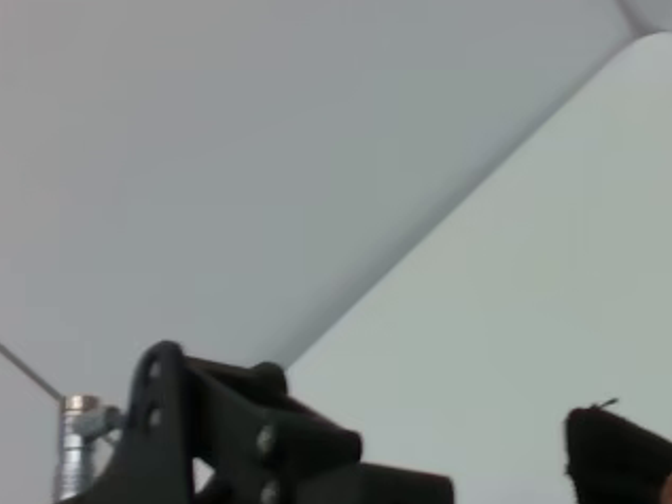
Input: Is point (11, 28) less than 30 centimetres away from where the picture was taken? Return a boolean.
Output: False
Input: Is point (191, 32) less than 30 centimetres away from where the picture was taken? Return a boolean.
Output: False
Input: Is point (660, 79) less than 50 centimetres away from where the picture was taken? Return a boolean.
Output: False
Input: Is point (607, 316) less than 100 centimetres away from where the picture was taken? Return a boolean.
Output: True
